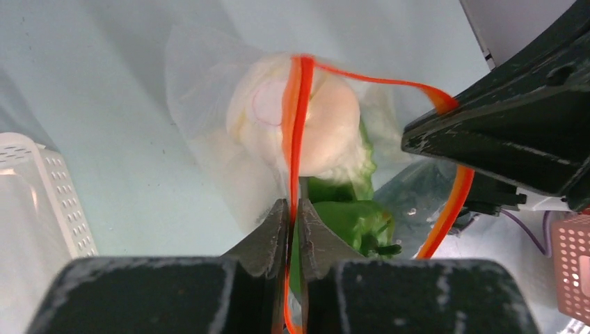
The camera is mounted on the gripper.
- What's the camera depth reading for the spot at pixel column 565, row 51?
- Looks like 12.1 cm.
- Distance of the spot at pixel column 244, row 222 from the lens?
- It's about 40.9 cm away.
- How far is the spot at pixel column 415, row 127 from where the picture was taken?
- Somewhere near 17.2 cm.
- Range to the spot at pixel column 505, row 188?
- 38.2 cm, roughly.
- Say the depth of the spot at pixel column 486, row 307.
- The camera is 3.0 cm from the spot at pixel column 486, row 307.
